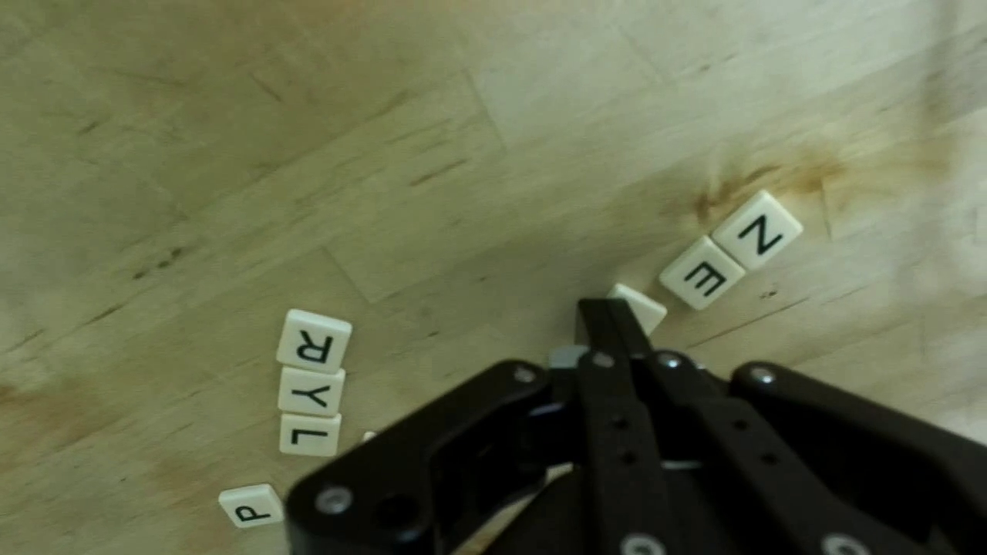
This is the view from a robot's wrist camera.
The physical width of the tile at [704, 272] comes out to 19 mm.
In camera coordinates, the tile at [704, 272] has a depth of 167 mm.
